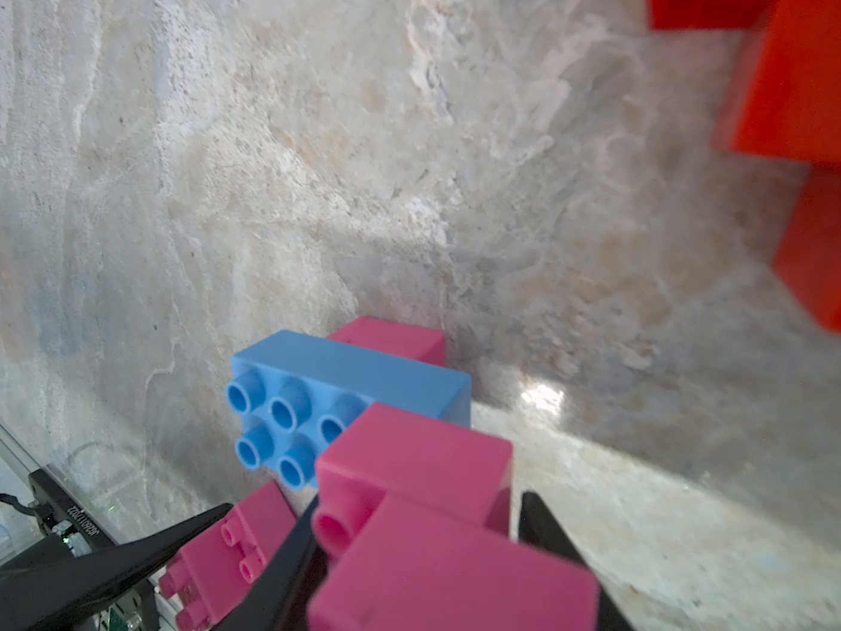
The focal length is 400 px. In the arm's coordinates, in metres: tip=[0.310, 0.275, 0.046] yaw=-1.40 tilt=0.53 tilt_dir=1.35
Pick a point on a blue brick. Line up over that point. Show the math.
Blue brick: pixel (305, 382)
Where the gripper would land: (489, 435)
Gap right in the image ≈ -0.032 m
Gap up in the image ≈ 0.027 m
Image right, in the arm's axes = (cos(yaw), sin(yaw)) = (cos(-1.40), sin(-1.40)) = (0.170, -0.985)
Image up, in the arm's axes = (-sin(yaw), cos(yaw)) = (0.985, 0.170)
Move = gap right × image right + gap up × image up = -0.032 × (0.170, -0.985) + 0.027 × (0.985, 0.170) = (0.021, 0.036) m
New position = tip + move = (0.310, 0.275) + (0.021, 0.036) = (0.331, 0.311) m
Distance to move = √(0.021² + 0.036²) = 0.042 m
Lined up before the move (within 0.02 m)? 0.042 ≥ 0.02, so no
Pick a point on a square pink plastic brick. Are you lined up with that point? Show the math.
Square pink plastic brick: pixel (397, 339)
Where the gripper would land: (489, 435)
Gap right in the image ≈ -0.028 m
Gap up in the image ≈ 0.026 m
Image right, in the arm's axes = (cos(yaw), sin(yaw)) = (cos(-1.40), sin(-1.40)) = (0.170, -0.985)
Image up, in the arm's axes = (-sin(yaw), cos(yaw)) = (0.985, 0.170)
Move = gap right × image right + gap up × image up = -0.028 × (0.170, -0.985) + 0.026 × (0.985, 0.170) = (0.021, 0.032) m
New position = tip + move = (0.310, 0.275) + (0.021, 0.032) = (0.331, 0.307) m
Distance to move = √(0.021² + 0.032²) = 0.038 m
Lined up (within 0.02 m)? 0.038 ≥ 0.02, so no
